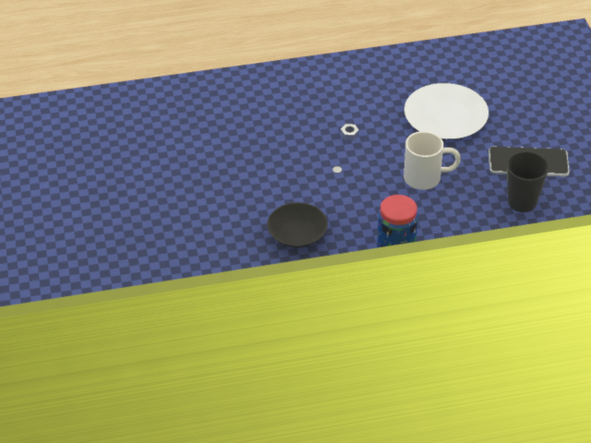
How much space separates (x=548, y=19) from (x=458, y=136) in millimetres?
1898

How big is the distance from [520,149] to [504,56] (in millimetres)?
308

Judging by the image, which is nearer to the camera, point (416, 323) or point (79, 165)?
point (416, 323)

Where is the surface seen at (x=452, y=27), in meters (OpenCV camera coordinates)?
(0.518, -0.643, 4.619)

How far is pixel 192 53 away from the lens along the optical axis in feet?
14.895

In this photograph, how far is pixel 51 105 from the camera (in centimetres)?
298.6

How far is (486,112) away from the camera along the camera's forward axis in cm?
293.0

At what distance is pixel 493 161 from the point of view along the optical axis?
2837mm

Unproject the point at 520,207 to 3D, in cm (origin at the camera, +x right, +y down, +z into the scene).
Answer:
(44.0, -2.8, 273.6)

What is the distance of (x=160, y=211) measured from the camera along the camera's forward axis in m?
2.760

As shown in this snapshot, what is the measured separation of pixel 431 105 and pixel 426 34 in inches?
65.93

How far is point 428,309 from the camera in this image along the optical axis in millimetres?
2035

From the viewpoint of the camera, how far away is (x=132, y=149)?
2886mm

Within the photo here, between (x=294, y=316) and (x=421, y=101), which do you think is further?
(x=421, y=101)

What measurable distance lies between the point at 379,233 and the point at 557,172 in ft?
1.447

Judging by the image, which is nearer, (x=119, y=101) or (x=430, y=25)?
(x=119, y=101)

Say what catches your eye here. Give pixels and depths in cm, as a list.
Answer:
- mug [426, 160]: 273.7 cm
- plate [446, 110]: 295.5 cm

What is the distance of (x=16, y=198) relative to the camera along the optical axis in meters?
2.790
